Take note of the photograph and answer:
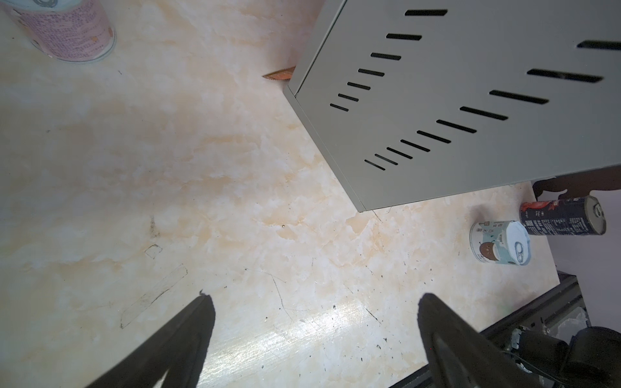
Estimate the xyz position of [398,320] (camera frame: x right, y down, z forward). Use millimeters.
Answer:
(129, 195, 331)

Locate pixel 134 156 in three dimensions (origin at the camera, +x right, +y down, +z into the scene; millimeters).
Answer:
(-199, -29, 240)

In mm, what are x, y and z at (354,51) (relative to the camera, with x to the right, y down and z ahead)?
(38, -117, 204)

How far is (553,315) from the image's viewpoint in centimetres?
48.4

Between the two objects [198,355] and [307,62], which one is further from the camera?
[307,62]

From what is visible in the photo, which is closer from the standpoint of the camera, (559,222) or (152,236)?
(152,236)

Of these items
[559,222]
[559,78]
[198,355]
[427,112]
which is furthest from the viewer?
[559,222]

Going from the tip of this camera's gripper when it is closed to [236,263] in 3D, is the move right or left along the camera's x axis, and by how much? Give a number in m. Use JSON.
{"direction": "left", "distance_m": 0.092}

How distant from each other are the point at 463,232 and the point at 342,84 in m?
0.38

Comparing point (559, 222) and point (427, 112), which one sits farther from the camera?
point (559, 222)

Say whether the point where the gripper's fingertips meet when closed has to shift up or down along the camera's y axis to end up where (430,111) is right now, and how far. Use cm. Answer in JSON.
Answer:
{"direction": "up", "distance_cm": 10.7}

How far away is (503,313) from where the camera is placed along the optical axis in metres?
0.43

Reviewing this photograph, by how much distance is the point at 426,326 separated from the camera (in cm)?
8.8

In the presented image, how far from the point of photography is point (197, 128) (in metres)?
0.27

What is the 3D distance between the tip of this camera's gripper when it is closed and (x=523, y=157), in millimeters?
168

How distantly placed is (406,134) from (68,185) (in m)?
0.33

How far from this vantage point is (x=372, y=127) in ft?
0.77

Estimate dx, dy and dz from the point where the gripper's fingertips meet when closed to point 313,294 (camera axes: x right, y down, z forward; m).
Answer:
(0.000, 0.086, 0.194)

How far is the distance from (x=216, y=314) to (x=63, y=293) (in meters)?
0.14

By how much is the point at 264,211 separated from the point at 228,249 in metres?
0.06

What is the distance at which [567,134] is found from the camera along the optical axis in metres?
0.13

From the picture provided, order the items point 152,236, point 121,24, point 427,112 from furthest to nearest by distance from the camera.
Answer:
point 121,24, point 152,236, point 427,112

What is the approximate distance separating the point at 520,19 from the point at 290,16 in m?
0.34

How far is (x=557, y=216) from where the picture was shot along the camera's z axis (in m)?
0.46

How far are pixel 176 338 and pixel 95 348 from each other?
0.726ft

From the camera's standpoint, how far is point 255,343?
0.822 ft

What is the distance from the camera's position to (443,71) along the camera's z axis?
0.519 feet
